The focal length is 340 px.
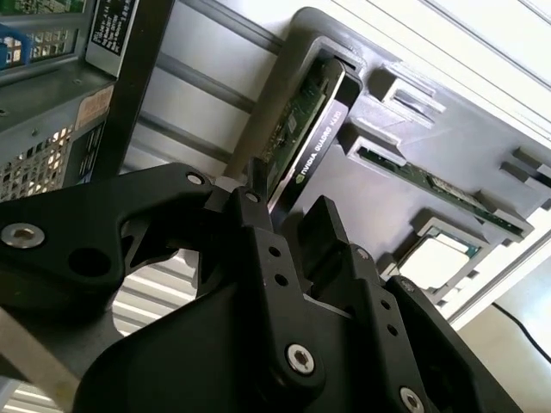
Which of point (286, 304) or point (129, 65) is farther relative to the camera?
point (129, 65)

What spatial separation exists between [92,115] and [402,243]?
227 mm

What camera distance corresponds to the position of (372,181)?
0.24 m

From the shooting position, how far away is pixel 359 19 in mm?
191

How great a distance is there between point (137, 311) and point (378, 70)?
286mm

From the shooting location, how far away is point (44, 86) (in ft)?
0.47

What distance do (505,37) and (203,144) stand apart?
0.20m

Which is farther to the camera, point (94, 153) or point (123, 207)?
point (94, 153)

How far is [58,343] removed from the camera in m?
0.06

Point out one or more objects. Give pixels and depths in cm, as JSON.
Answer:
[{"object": "memory stick", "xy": [430, 184], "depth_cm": 21.7}]

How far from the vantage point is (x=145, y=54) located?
185 millimetres

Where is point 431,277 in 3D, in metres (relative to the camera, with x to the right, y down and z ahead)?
(0.122, 0.056, 0.264)

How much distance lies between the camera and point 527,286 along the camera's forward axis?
151.2cm

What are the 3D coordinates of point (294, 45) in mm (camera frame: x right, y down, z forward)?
(12, -93, 196)

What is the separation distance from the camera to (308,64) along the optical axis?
0.539 feet

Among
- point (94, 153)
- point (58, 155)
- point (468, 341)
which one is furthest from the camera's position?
point (468, 341)

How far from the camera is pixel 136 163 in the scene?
9.39 inches

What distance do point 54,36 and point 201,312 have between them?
0.15 m
